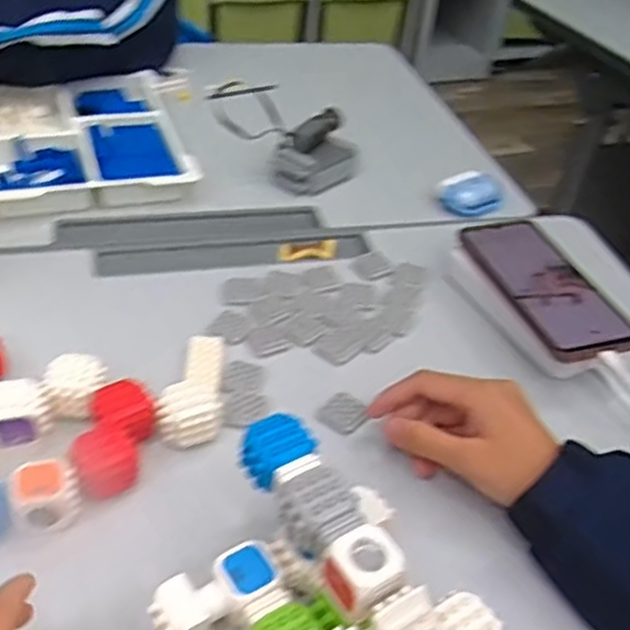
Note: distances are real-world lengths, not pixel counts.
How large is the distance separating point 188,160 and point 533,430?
16.83 inches

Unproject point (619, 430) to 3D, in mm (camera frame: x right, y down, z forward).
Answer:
(222, 84, 539)

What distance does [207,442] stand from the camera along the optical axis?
1.569 feet

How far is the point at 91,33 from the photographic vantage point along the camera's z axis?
0.791 m

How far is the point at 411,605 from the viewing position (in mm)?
336

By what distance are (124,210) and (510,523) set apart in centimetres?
44.8

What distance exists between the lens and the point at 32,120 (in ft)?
2.573

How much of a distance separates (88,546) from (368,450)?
0.187m

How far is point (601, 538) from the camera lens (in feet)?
1.334

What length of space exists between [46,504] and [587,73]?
115.8 cm

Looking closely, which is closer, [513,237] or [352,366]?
[352,366]

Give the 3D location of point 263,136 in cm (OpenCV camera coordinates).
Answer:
(-5.2, -18.0, 74.7)

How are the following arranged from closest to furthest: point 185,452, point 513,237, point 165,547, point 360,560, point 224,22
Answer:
1. point 360,560
2. point 165,547
3. point 185,452
4. point 513,237
5. point 224,22

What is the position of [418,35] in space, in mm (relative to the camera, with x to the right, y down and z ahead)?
(356, -961, 2572)

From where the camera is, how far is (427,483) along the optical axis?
1.549ft

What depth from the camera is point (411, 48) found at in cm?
259.0

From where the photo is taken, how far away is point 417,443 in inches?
18.17

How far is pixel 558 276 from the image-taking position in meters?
0.596

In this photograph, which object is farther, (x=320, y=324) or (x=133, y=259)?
(x=133, y=259)

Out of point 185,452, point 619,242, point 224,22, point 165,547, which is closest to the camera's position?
point 165,547

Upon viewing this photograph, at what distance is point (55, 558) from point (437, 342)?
32.0 cm

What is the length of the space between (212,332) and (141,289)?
0.077m

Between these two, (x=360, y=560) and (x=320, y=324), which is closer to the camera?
(x=360, y=560)
